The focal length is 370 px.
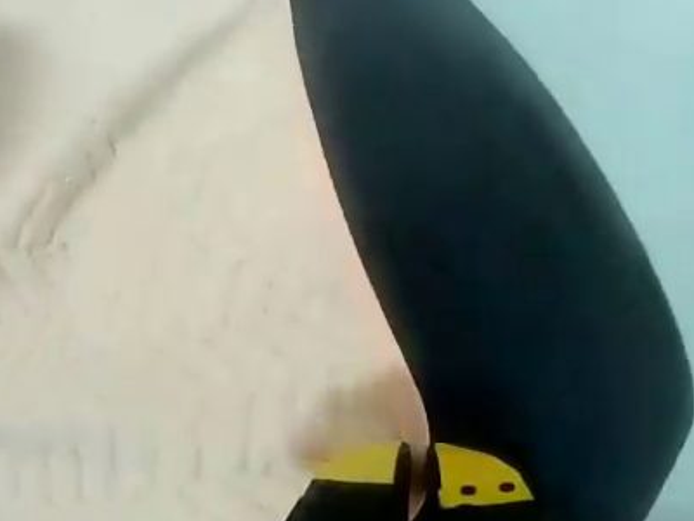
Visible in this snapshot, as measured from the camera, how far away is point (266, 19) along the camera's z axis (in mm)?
204

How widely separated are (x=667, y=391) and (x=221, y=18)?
17.62 inches

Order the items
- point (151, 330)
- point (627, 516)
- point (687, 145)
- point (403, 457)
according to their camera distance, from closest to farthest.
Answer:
point (403, 457)
point (151, 330)
point (627, 516)
point (687, 145)

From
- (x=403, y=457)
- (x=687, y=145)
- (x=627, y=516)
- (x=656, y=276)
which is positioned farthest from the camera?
(x=656, y=276)

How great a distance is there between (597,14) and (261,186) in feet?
1.35

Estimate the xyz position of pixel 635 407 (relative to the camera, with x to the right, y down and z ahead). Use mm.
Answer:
(203, 107, 188)

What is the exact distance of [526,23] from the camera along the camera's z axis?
365mm

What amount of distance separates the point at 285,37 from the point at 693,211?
1.234ft

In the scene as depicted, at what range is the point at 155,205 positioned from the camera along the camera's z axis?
5.52 inches

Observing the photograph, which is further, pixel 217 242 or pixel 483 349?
pixel 483 349

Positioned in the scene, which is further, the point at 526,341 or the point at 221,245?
the point at 526,341

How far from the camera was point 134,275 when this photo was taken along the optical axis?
0.420 ft

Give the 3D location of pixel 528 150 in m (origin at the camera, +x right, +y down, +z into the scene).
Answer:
(0.146, -0.094, 0.267)

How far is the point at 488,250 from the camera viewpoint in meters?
0.20

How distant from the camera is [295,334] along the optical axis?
0.13m

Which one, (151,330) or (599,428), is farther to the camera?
(599,428)

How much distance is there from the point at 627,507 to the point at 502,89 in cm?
37.2

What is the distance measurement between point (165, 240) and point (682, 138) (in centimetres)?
41.0

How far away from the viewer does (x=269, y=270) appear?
0.14m

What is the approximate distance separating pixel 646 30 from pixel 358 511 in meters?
0.45

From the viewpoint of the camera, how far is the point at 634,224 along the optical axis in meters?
0.30

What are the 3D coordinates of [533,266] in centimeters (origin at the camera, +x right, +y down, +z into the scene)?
(11.3, 0.3, 20.4)

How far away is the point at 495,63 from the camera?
0.33m
